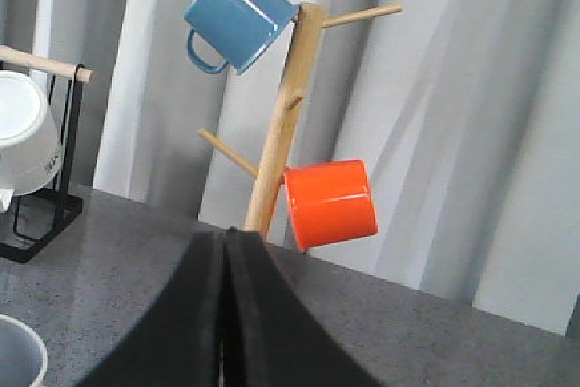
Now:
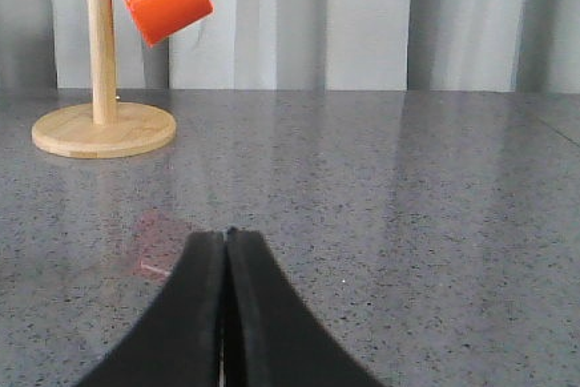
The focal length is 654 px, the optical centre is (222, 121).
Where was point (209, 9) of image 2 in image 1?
[373, 231]
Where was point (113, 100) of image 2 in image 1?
hidden
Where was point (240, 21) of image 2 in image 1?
[398, 214]
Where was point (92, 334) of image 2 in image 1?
out of view
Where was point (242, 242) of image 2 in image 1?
on the gripper
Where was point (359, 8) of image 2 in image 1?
[534, 238]
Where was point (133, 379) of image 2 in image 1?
on the gripper
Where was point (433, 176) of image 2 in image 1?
out of view
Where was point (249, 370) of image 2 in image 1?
on the gripper
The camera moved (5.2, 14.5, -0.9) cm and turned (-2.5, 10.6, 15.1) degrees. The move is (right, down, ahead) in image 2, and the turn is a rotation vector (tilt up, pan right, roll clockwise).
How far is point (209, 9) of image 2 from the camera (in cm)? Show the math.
In image 1: (373, 231)
Lens distortion: small
Corrected for the turn = (373, 231) rotated by (2.5, -10.6, -15.1) degrees = (269, 173)
Disparity in y = 173 - 9 = 164 px
Pixels from centre = 173 - 121 = 52 px
Depth = (focal length * move down - pixels from centre * move ahead) / disparity = (654 * 14.5 - 52 * (-0.9)) / 164 = (9483 - (-46.8)) / 164 = 9529.8 / 164 = 58.1 cm
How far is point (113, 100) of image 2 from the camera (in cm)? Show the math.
In image 1: hidden, so can't triangulate
Estimated depth ~ 60.4 cm
